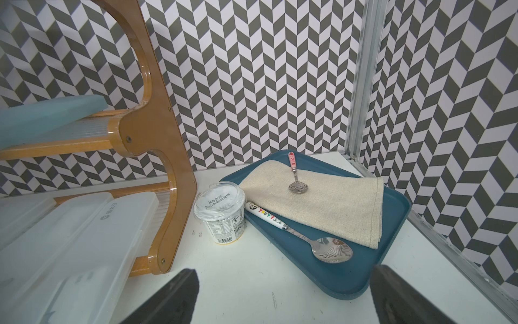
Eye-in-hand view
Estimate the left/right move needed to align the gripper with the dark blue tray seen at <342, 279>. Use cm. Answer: I'd say 8.1 centimeters to the right.
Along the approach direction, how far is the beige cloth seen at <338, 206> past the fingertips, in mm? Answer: Roughly 168 millimeters.
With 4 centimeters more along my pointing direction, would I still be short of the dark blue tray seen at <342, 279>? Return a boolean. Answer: true
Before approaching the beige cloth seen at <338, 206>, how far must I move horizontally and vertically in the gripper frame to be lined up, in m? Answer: To center the beige cloth seen at <338, 206> on the tool axis, the gripper moves 0.108 meters to the right and 0.092 meters down.
